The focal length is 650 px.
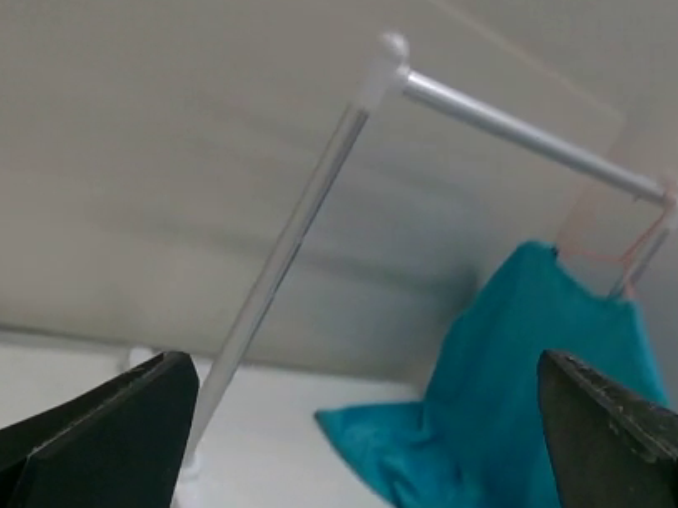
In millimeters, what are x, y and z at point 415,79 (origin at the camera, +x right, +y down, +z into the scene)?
(66, -147, 557)

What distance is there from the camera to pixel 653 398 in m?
0.70

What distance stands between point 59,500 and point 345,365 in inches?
39.85

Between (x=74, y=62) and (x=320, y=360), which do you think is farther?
(x=320, y=360)

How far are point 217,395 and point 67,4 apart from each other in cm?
41.1

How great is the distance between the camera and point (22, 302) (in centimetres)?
80.7

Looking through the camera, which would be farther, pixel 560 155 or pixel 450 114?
pixel 560 155

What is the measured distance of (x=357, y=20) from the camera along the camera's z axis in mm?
786

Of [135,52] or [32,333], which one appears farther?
[32,333]

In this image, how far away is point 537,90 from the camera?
947 millimetres

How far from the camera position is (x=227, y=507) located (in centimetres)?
71.2

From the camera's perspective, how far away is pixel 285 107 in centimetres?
80.8

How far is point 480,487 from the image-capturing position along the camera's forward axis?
0.89 meters

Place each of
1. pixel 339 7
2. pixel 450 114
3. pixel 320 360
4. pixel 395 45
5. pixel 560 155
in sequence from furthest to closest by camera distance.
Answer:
pixel 320 360 → pixel 339 7 → pixel 560 155 → pixel 450 114 → pixel 395 45

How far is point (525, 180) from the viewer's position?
1030 mm

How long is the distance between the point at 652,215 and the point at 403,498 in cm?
58.6

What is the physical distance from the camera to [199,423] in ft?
2.23

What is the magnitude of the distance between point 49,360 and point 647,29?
0.96 meters

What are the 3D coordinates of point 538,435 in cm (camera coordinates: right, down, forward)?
(26.6, 24.1, 83.7)

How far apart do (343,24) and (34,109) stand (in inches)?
13.83

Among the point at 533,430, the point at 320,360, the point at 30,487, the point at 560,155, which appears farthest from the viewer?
the point at 320,360

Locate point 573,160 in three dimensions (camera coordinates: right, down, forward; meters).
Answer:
(0.248, -0.098, 0.677)

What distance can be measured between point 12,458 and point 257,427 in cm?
78.8
